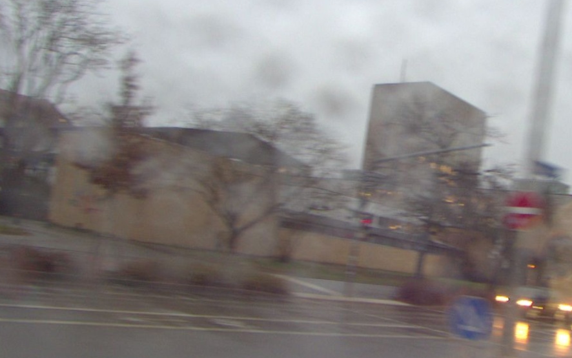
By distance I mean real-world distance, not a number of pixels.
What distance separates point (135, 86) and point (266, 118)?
13044 millimetres

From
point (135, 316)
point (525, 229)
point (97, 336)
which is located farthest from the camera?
point (135, 316)

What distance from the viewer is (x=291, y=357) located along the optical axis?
9.49 meters

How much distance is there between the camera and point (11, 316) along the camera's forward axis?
10463 millimetres

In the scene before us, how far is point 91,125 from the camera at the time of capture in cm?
1930

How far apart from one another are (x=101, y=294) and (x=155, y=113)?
539 cm

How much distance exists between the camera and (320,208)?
34.5 meters

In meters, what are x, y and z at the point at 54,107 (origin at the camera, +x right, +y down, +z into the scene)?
(-16.23, -4.67, 50.56)

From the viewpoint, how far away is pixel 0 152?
48.6 meters

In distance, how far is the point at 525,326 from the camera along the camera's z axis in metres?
8.00

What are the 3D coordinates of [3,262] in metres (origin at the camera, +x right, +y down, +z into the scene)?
(-7.51, 2.25, 18.77)

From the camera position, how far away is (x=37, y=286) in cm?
1849

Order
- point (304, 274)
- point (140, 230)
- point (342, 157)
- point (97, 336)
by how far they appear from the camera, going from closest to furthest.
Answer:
point (97, 336) < point (342, 157) < point (304, 274) < point (140, 230)

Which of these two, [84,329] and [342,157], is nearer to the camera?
[84,329]

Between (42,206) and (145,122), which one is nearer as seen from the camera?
(145,122)

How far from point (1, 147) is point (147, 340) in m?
43.7

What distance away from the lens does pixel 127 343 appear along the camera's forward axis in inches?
357

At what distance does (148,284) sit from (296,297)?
5196mm

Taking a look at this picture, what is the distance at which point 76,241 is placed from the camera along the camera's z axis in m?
30.9

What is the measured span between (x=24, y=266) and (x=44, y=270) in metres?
0.49

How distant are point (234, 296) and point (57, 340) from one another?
41.1 ft

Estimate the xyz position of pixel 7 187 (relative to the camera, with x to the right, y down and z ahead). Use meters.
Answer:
(-19.17, 0.83, 49.32)

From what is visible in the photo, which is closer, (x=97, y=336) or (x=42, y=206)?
(x=97, y=336)
